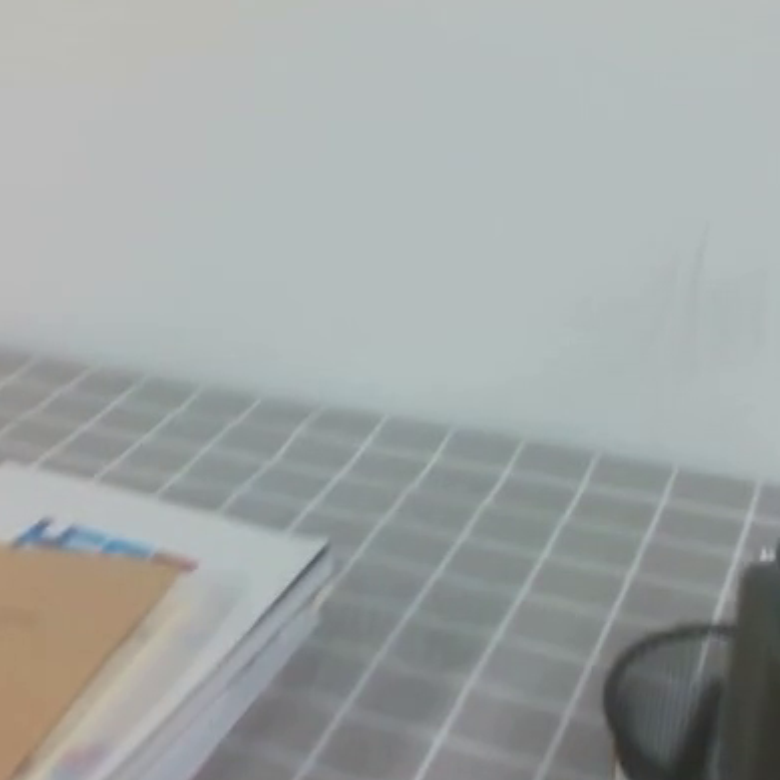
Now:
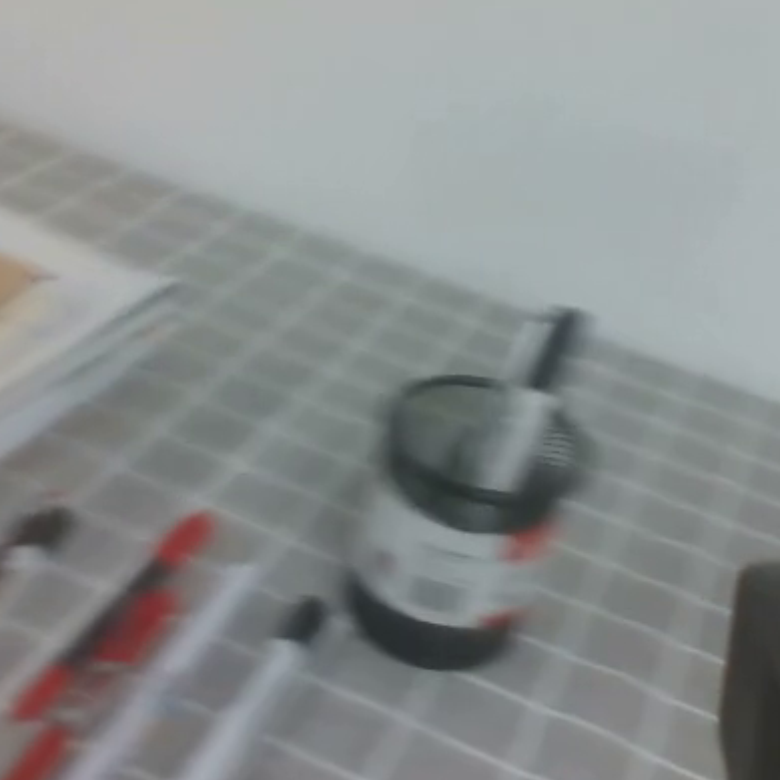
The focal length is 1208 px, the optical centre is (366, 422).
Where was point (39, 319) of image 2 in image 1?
[194, 617]
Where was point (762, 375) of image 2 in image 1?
out of view
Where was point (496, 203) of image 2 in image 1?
[663, 363]
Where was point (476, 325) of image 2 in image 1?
[670, 501]
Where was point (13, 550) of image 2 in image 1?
out of view
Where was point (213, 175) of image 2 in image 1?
[348, 389]
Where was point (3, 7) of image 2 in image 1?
[108, 265]
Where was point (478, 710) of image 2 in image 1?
out of view
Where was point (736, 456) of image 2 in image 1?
out of view
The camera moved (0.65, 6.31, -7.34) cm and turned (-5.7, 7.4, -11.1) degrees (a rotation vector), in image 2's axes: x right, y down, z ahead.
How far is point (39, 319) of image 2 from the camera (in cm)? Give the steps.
Same point in image 1: (194, 617)
Lens distortion: small
Corrected for the turn = (194, 617) rotated by (5.7, -7.4, 11.1) degrees = (11, 447)
Disparity in y = 447 - 319 = 128 px
Pixels from centre = 447 - 422 = 25 px
Depth = (focal length * move down - pixels from centre * move ahead) / disparity = (1208 * 6.31 - 25 * (-7.34)) / 128 = (7622.48 - (-183.5)) / 128 = 7805.98 / 128 = 61.0 cm
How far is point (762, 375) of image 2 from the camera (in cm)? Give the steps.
Same point in image 1: out of view, so can't triangulate
Estimated depth ≈ 77.2 cm
